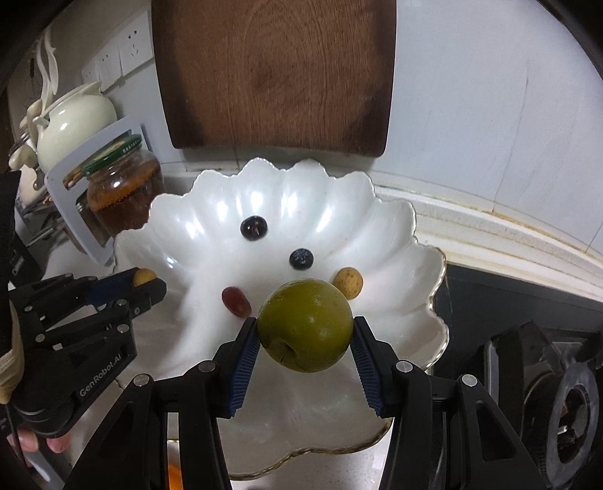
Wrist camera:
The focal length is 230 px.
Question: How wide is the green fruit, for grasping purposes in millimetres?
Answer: 47 millimeters

